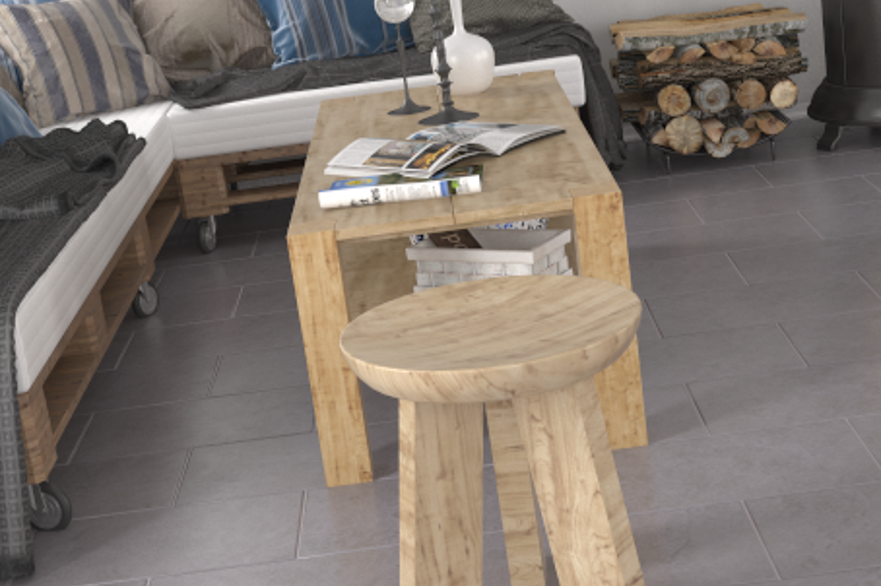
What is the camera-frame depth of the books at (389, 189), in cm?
329.0
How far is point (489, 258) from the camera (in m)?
3.281
